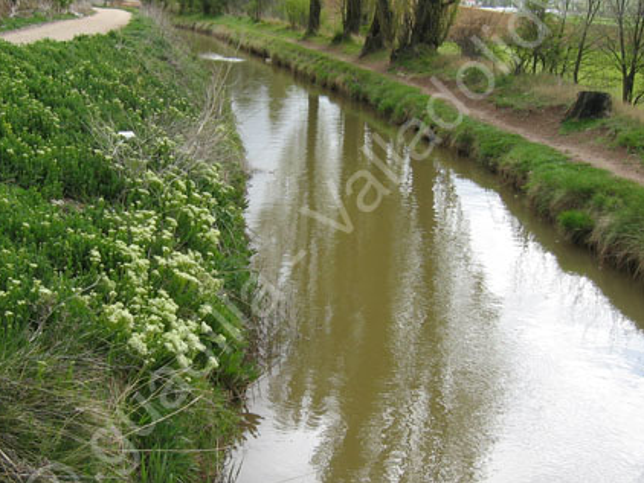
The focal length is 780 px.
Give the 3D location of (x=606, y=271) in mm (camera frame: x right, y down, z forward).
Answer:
(3114, 337, 8616)

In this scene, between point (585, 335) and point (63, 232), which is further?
point (585, 335)

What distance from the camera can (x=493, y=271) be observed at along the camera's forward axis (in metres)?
8.56

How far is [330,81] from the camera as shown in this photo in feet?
75.2

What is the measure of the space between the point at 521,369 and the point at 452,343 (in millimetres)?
638

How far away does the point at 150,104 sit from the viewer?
10.5m

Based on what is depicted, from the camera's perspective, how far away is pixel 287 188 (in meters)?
11.6

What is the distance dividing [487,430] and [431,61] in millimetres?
16513

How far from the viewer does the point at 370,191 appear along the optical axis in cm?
1184

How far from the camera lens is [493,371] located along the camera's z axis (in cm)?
616

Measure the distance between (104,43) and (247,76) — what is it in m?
10.5

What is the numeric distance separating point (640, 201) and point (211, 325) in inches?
229

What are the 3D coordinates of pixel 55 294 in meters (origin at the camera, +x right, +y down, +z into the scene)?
(-1.49, 0.30, 4.32)

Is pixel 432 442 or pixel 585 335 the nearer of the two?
pixel 432 442

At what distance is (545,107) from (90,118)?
9676 mm

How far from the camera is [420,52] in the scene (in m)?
21.3

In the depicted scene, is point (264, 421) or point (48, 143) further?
point (48, 143)

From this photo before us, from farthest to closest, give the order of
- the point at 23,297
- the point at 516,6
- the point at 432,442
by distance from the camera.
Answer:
1. the point at 516,6
2. the point at 432,442
3. the point at 23,297

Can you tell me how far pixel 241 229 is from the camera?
26.9ft

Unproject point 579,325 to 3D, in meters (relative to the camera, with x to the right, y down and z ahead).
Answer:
(2.38, 0.78, 7.27)

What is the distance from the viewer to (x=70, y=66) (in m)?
10.9

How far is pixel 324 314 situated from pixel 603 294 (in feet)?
9.88

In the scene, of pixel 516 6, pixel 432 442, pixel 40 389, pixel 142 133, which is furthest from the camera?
pixel 516 6
